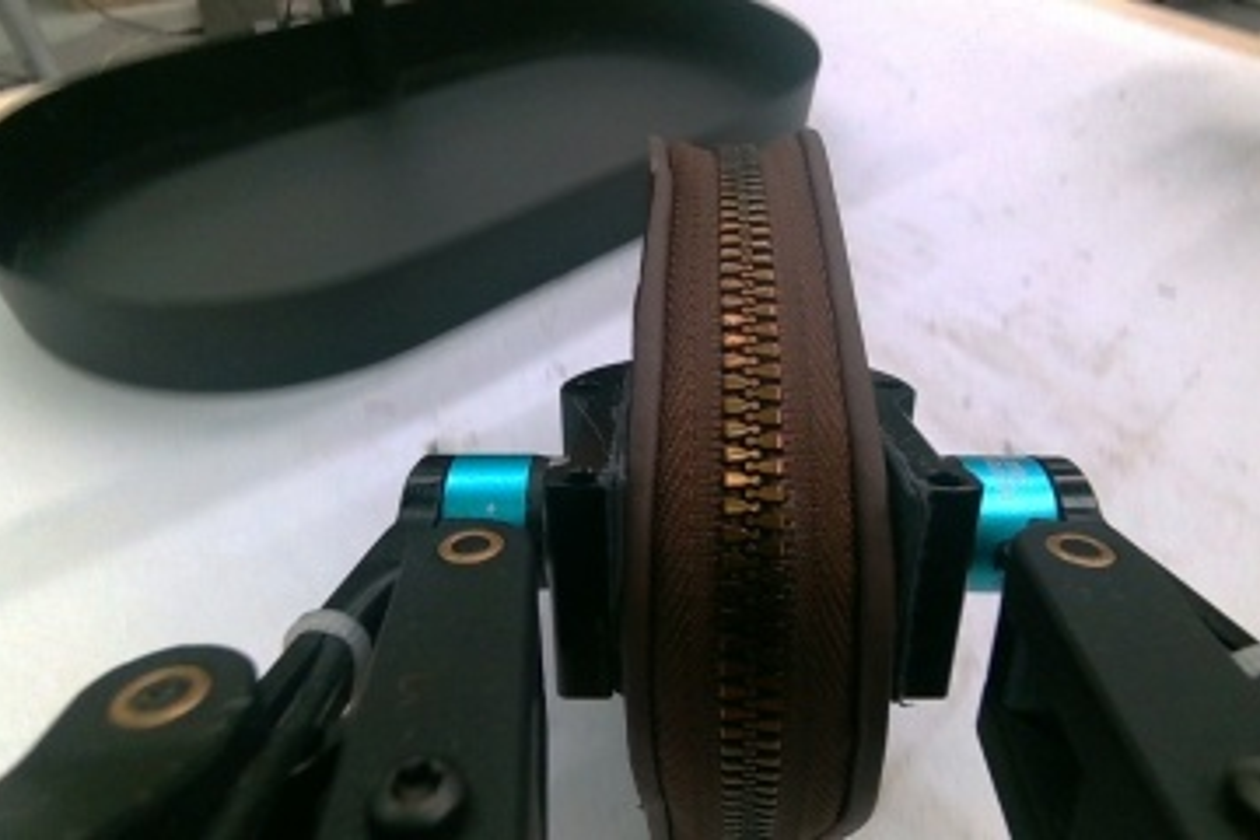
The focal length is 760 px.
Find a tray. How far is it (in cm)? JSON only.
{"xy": [355, 211], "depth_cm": 25.3}
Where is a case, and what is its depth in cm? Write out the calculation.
Position in the image: (754, 526)
Edges: (628, 484), (883, 484)
Span in the image = 883 - 628 = 255 px
Real span ≈ 2.7 cm
Distance from the camera = focal length · real span / span in the image = 760 · 2.7 / 255 = 8.0 cm
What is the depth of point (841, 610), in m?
0.077
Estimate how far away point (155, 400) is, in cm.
19.0
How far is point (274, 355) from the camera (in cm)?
18.8
